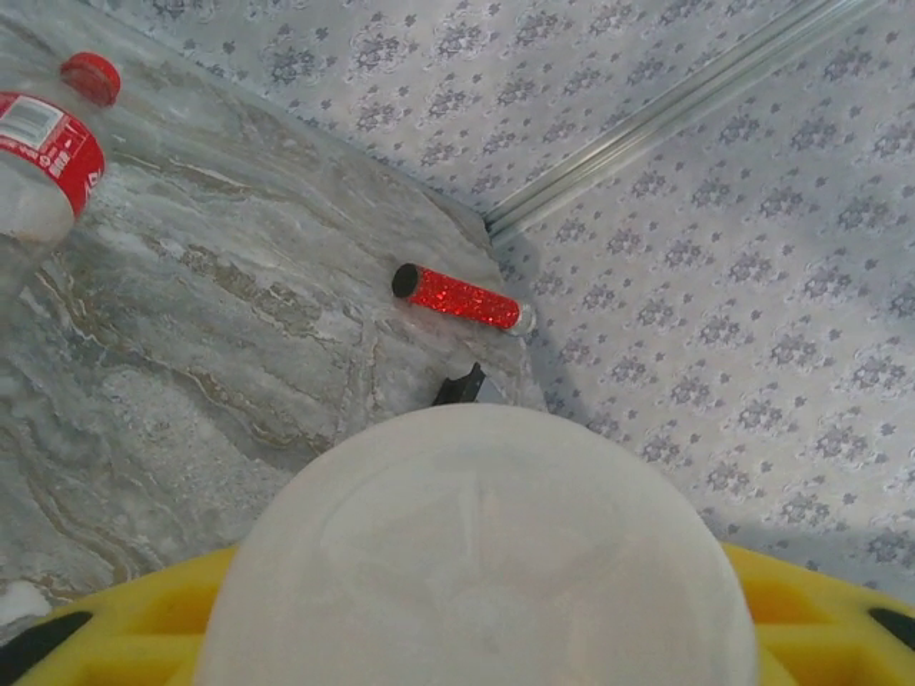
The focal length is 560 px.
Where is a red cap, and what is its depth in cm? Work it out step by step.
Location: (87, 72)
Edges: (81, 94), (104, 59)
Apparent size = √((104 − 81)² + (94 − 59)²) = 42 px
True size ≈ 2.7 cm
Distance = focal length × true size / apparent size = 560 × 2.7 / 42 = 36.0 cm
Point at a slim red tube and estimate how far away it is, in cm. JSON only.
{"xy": [431, 289], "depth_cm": 58.0}
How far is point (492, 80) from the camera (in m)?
0.65
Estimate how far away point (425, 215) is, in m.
0.71
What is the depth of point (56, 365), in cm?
30.2
